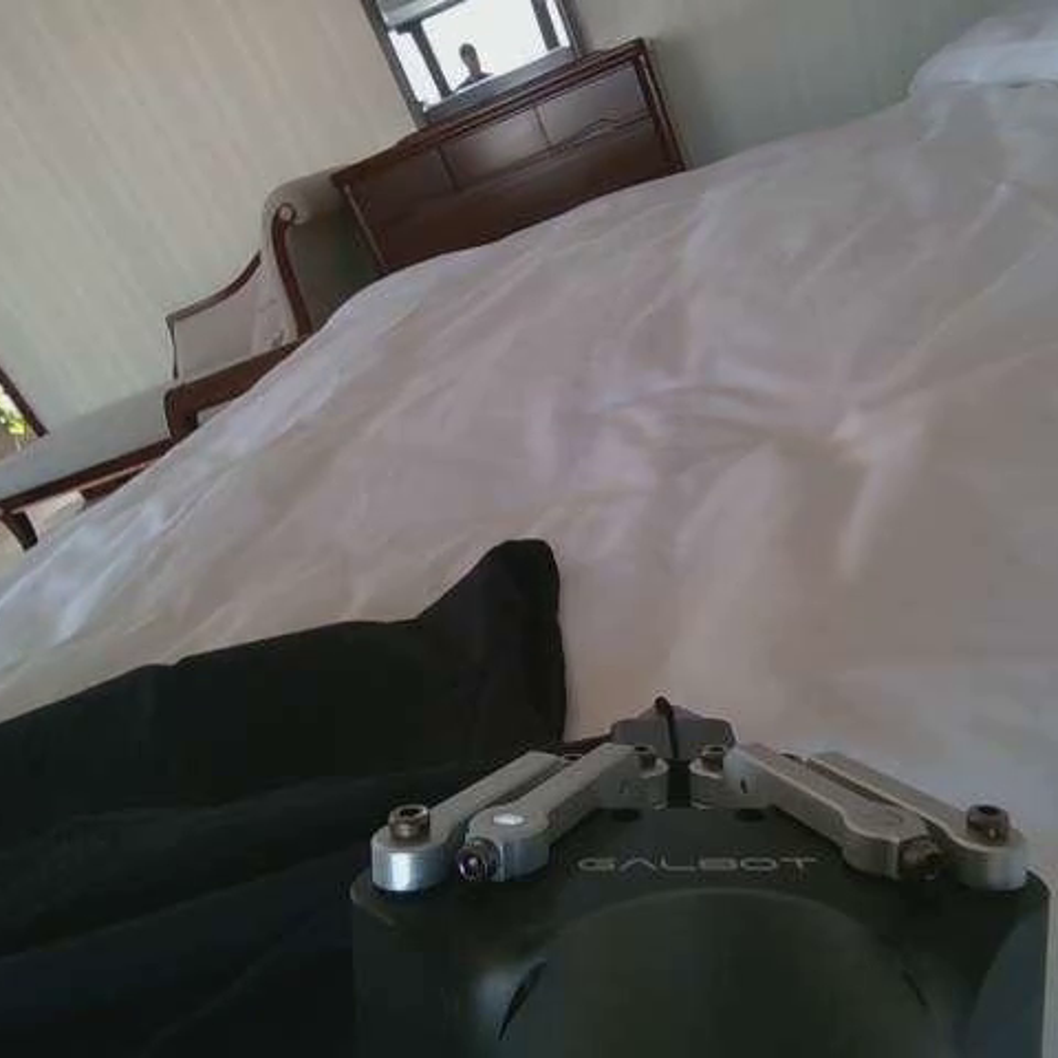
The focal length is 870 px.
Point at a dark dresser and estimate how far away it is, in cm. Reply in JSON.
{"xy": [583, 133], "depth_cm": 284.5}
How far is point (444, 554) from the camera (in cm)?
47.0
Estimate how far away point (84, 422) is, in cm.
366.8
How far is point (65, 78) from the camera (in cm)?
333.3
